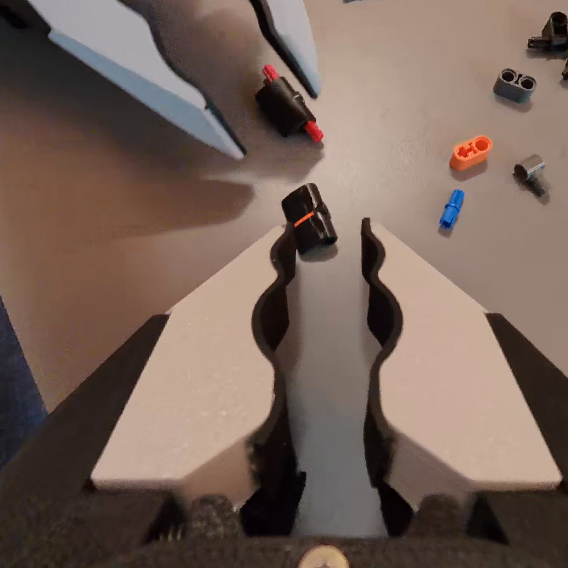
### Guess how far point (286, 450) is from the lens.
Looks like 14.6 centimetres.

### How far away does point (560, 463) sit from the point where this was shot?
About 6.2 centimetres.

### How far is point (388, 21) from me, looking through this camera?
That's 18.8 centimetres.

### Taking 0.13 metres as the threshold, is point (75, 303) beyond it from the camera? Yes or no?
Yes

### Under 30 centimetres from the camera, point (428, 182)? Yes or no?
Yes

